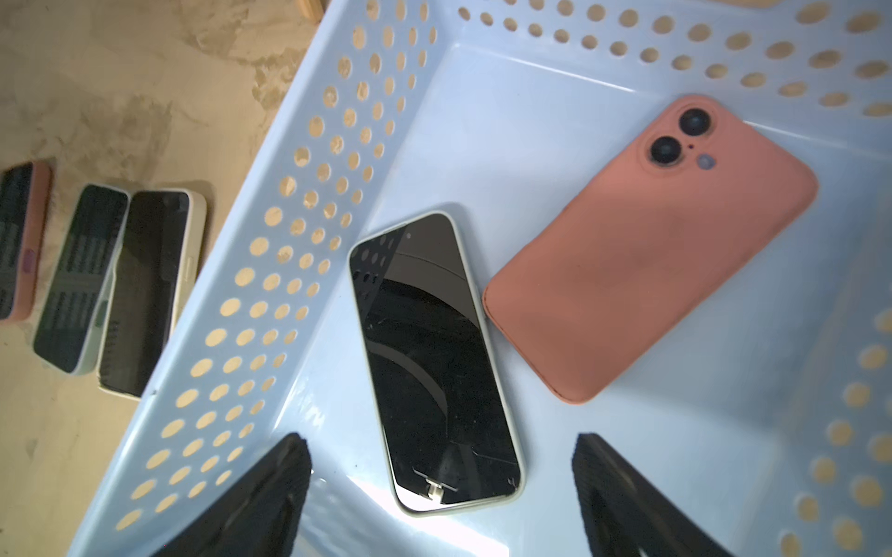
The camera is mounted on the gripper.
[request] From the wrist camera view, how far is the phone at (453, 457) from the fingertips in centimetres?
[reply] It measures 8.1cm.
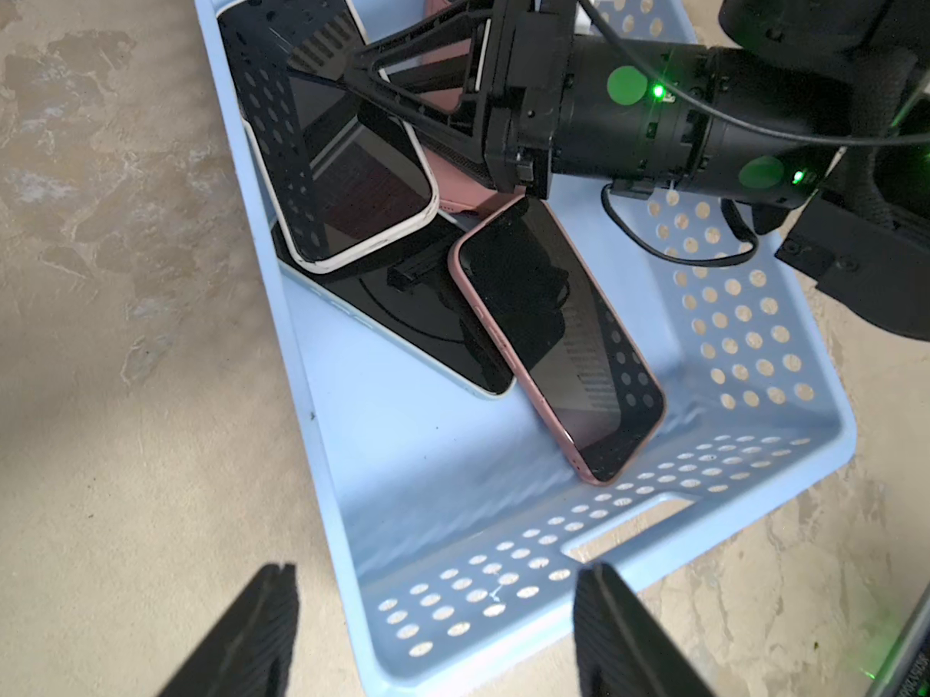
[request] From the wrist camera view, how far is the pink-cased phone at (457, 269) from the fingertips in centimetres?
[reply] It measures 18.6cm.
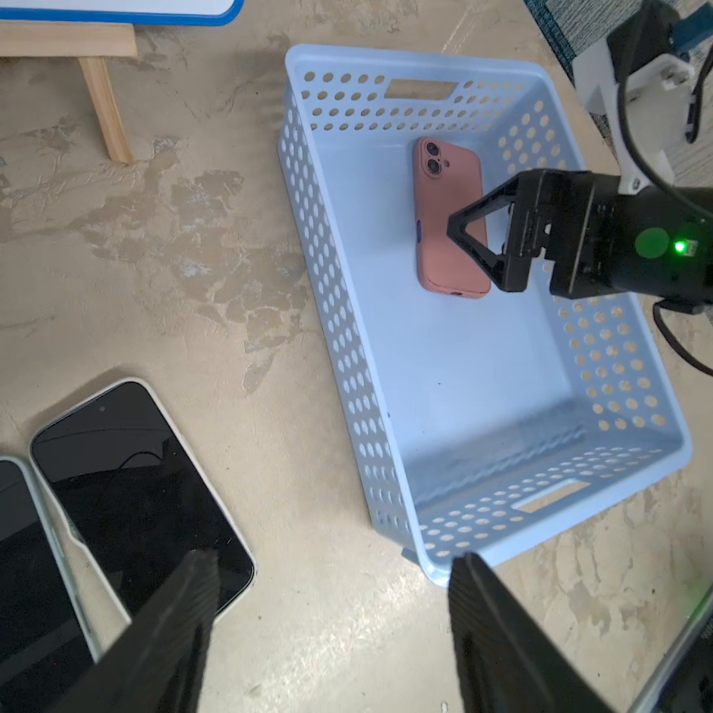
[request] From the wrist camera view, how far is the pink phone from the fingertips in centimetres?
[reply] It measures 37.0cm.
